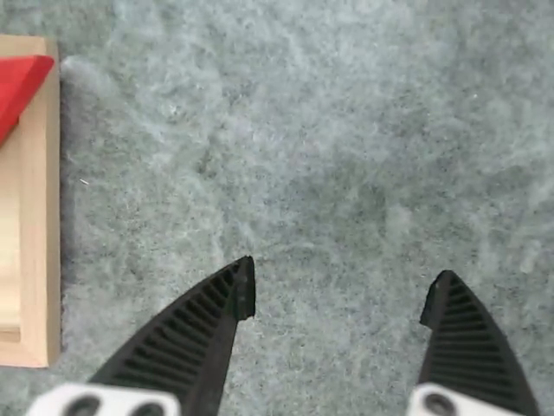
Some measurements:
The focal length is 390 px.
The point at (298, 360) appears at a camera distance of 0.16 meters.
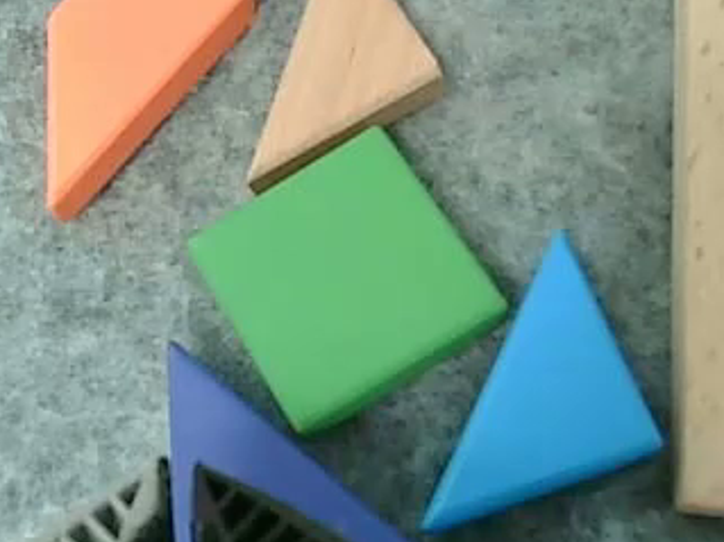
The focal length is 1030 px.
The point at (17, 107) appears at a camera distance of 0.17 meters.
